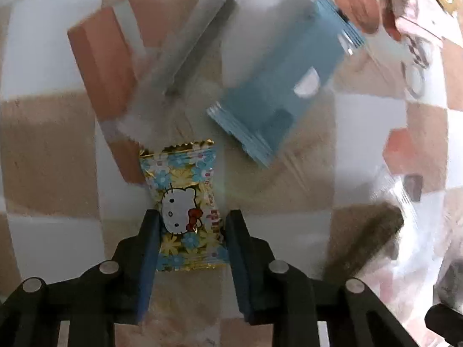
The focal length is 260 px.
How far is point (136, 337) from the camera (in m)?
0.132
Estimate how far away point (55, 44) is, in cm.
11.9
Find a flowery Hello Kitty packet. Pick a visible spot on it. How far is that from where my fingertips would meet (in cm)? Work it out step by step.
Where the fingertips would meet: at (193, 219), depth ≈ 13.1 cm
Flowery Hello Kitty packet: at (178, 174), depth ≈ 12.1 cm
Forward = object depth - fingertip depth = 12.1 - 13.1 = -1.0 cm
Right of the fingertips ≈ -0.7 cm
Down from the fingertips ≈ -2.4 cm
Distance = √(forward² + right² + down²) = √((-1.0)² + (-0.7)² + (-2.4)²) = 2.7 cm
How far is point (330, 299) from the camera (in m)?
0.065
